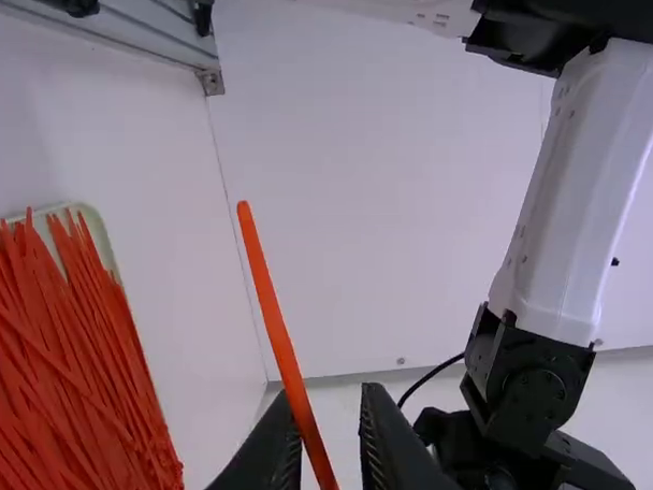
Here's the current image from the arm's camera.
[request] Please report the distance between the lens and the spot at pixel 557,128. Answer in centimetres. Tell me briefly.
[reply] Somewhere near 26.4 cm.
[request] Please report the distance between the lens and the spot at pixel 316,166. Answer in centimetres. Tell me briefly.
[reply] Somewhere near 79.3 cm.
[request] Please report the distance between the lens and the spot at pixel 390,150. Answer in centimetres. Tell me briefly.
[reply] Somewhere near 77.9 cm.
[request] Please report the distance between the lens and the spot at pixel 93,11. Answer in centimetres. Tell me briefly.
[reply] Somewhere near 37.8 cm.
